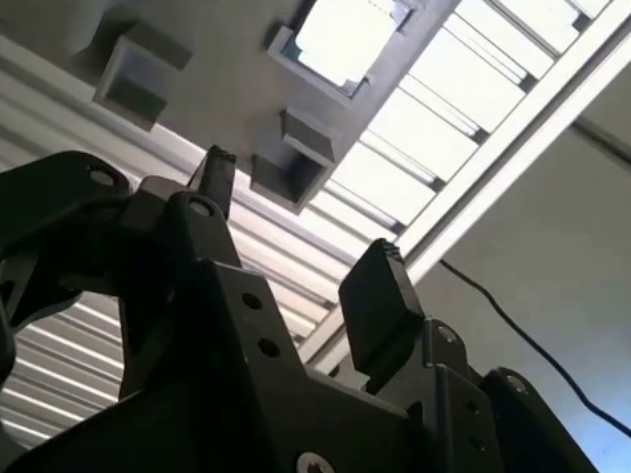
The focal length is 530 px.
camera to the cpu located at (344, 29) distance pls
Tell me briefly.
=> Close to 271 mm.
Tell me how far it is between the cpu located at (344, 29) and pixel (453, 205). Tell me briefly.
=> Roughly 146 mm in a straight line.
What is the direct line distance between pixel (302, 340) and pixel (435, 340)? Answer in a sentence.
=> The distance is about 306 mm.
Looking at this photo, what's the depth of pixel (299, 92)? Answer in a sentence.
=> That's 301 mm.
